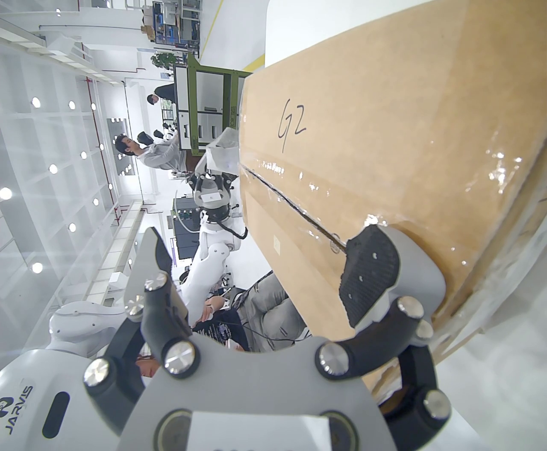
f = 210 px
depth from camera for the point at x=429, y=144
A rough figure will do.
~0.08 m

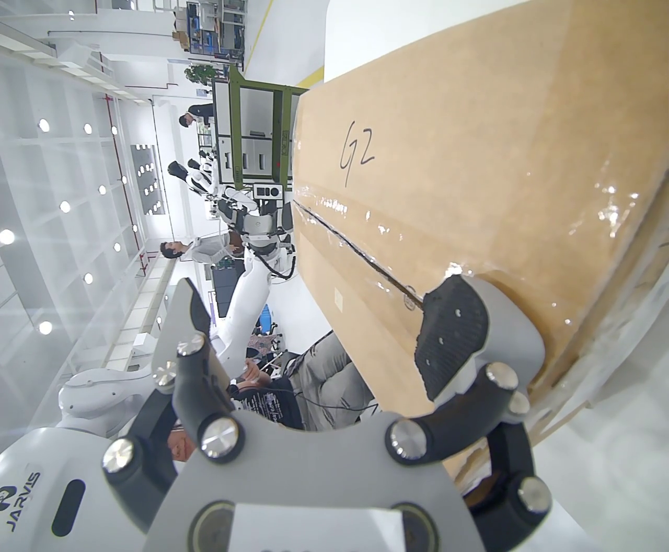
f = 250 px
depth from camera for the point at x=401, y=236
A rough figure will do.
~0.14 m

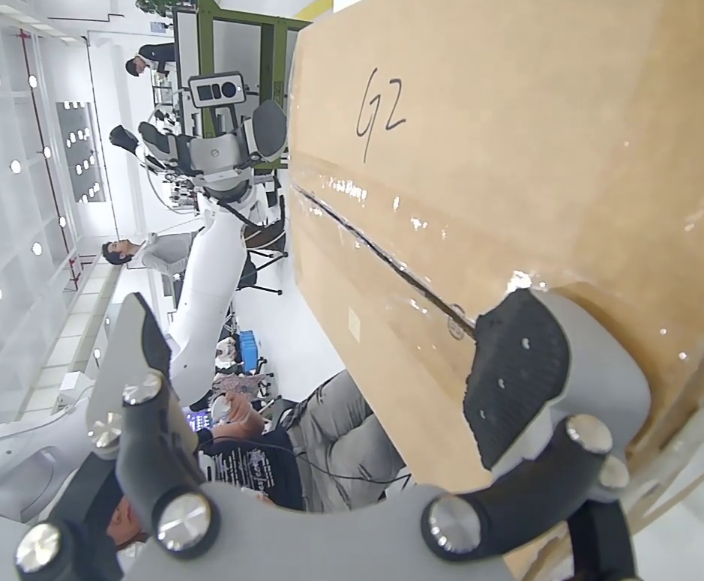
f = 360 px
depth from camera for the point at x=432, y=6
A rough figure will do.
~0.13 m

